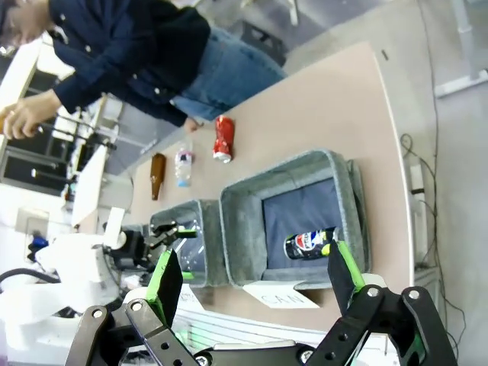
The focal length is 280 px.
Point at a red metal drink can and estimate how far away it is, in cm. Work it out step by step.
Position in the image: (222, 139)
Endpoints: (222, 161), (225, 116)
Size in pixels = √((225 - 222)² + (161 - 116)²) = 45 px
Physical size ≈ 13.3 cm
Distance from the camera = focal length × physical size / size in pixels = 280 × 13.3 / 45 = 82.8 cm
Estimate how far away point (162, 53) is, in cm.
72.2
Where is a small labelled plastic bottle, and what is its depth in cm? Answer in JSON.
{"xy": [184, 166], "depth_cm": 91.1}
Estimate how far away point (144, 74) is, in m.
0.776
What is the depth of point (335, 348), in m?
0.072
